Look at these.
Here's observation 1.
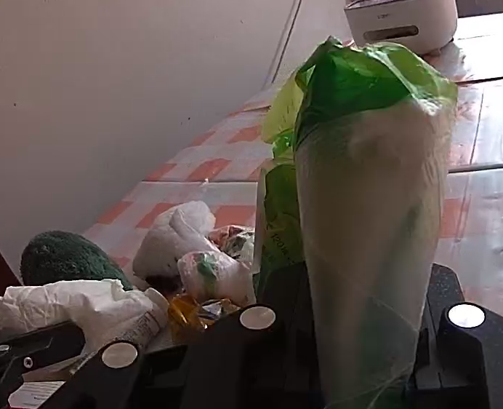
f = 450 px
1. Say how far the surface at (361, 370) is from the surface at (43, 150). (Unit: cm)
78.6 centimetres
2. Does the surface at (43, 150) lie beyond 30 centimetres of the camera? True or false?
true
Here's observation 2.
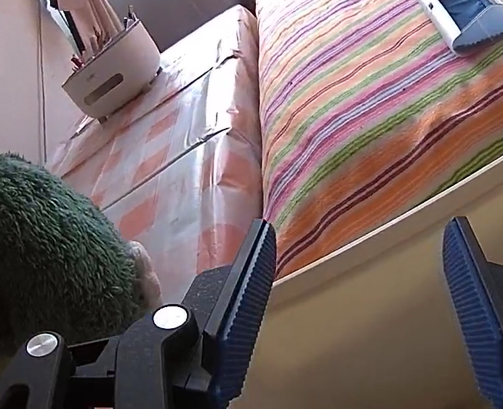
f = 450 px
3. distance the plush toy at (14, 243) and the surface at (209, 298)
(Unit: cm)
7.9 centimetres
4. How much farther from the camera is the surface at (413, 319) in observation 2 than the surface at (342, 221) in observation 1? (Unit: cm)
16.4 centimetres
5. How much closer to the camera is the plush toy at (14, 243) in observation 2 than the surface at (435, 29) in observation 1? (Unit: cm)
56.2 centimetres
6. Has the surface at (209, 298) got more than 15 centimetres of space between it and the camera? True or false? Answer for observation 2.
false
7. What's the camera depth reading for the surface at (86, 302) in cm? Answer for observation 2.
14.2 centimetres
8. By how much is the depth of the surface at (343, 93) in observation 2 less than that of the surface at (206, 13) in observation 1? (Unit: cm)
67.6 centimetres
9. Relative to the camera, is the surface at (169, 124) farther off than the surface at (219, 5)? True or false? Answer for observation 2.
false
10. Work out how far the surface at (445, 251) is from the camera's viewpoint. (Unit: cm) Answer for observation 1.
31.8 centimetres
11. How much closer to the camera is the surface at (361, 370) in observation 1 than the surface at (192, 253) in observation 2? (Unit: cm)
26.1 centimetres
